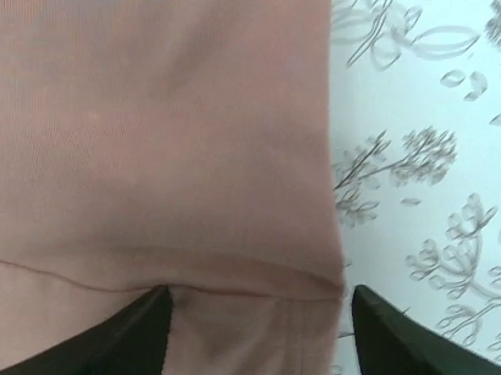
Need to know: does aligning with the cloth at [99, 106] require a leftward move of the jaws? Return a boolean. true
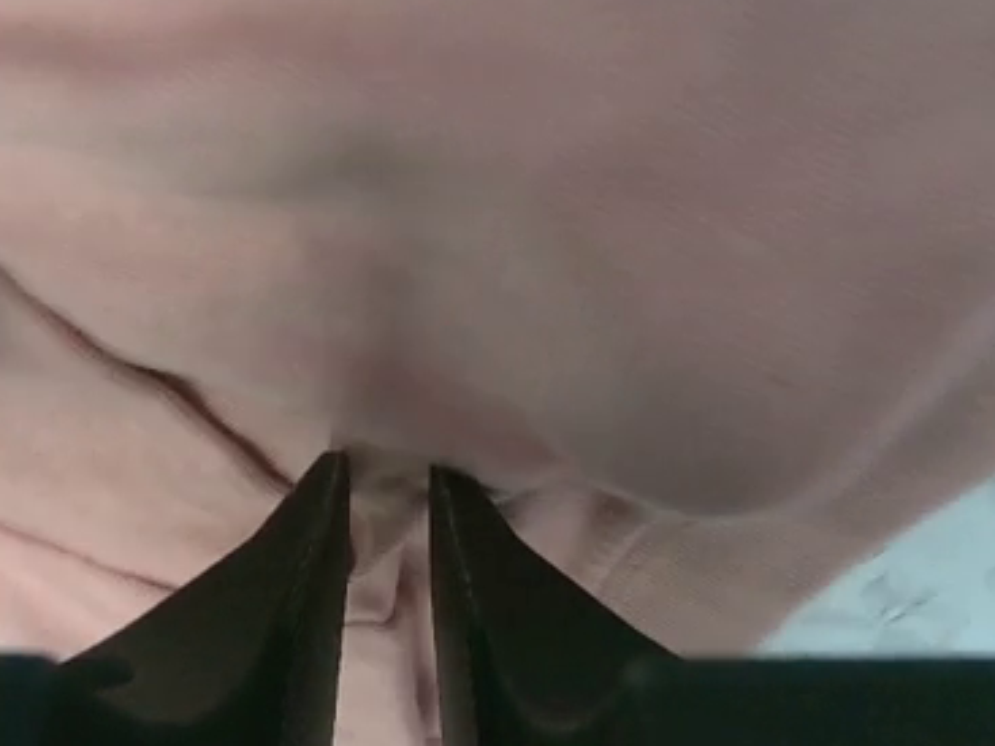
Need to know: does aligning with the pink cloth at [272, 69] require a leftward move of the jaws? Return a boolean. true
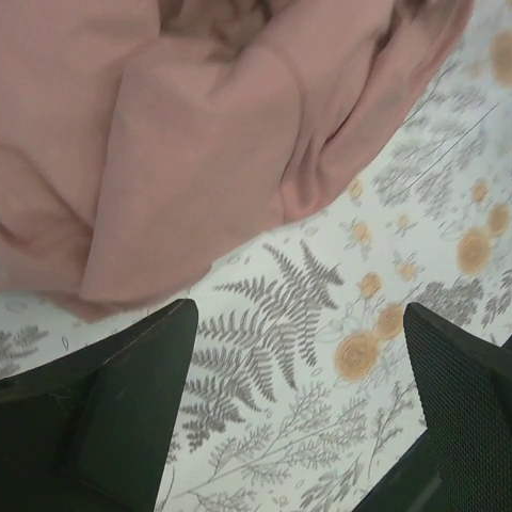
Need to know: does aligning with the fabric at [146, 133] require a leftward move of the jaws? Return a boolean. true
